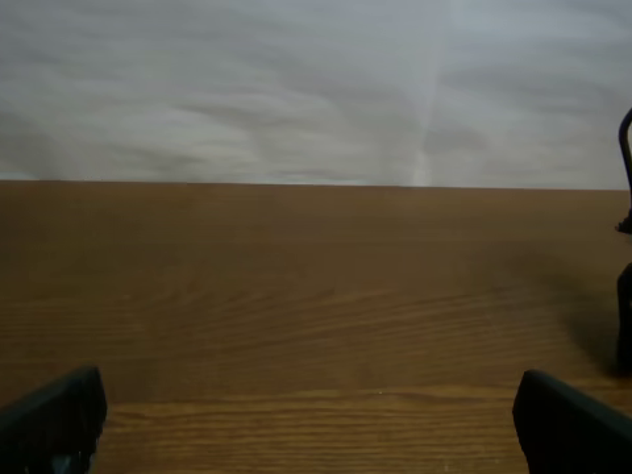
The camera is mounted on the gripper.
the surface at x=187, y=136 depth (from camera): 0.590 meters
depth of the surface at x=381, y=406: 0.306 meters
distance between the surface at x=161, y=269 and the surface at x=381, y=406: 0.252 meters
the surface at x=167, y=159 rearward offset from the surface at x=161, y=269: 0.177 meters
